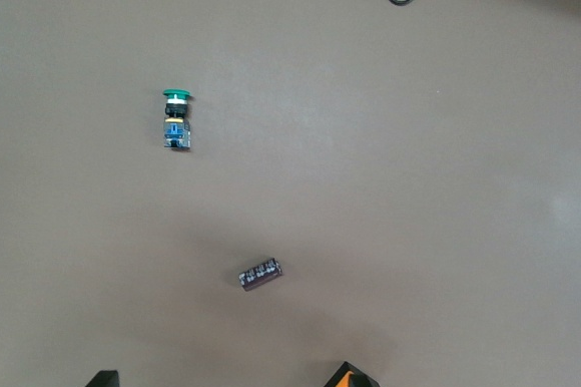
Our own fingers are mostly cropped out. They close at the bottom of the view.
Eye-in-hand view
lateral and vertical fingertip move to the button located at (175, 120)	left: 4.1 inches and up: 7.2 inches
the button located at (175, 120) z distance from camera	20.9 inches
